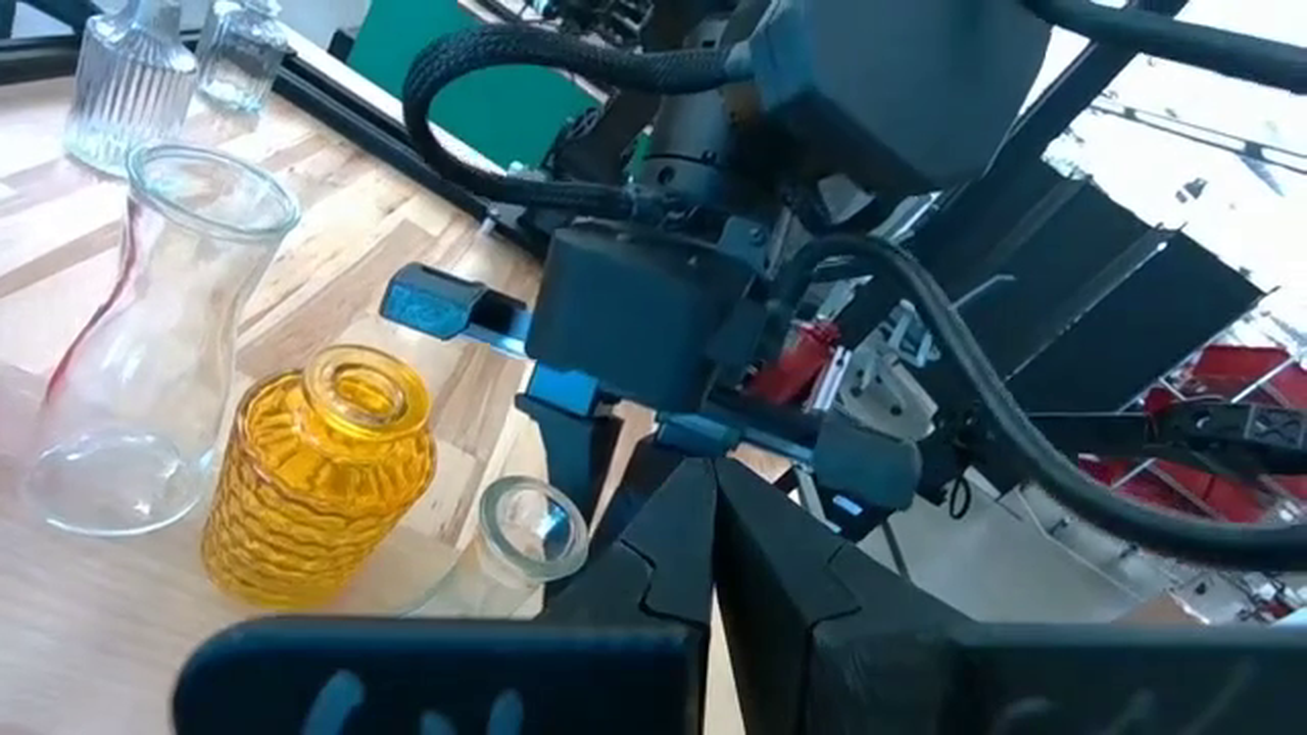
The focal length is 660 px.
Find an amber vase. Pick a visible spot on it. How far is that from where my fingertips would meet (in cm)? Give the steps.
Where the fingertips would meet: pixel (718, 489), depth ≈ 11.0 cm
Amber vase: pixel (329, 462), depth ≈ 22.6 cm
Forward = object depth - fingertip depth = 22.6 - 11.0 = 11.6 cm
Right of the fingertips ≈ -12.2 cm
Down from the fingertips ≈ 1.1 cm
Total distance = sqrt(forward^2 + right^2 + down^2) = sqrt(11.6^2 + (-12.2)^2 + 1.1^2) = 16.9 cm
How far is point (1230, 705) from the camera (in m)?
0.04
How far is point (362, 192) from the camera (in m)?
0.62
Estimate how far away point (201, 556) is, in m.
0.26
